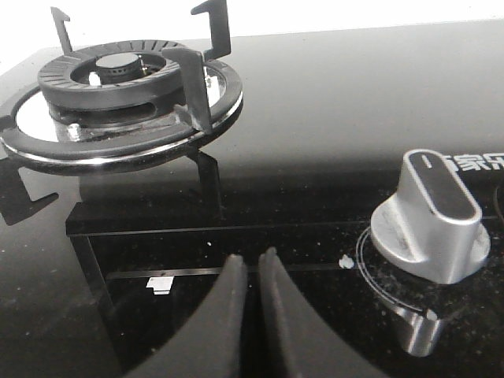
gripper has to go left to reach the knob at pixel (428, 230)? no
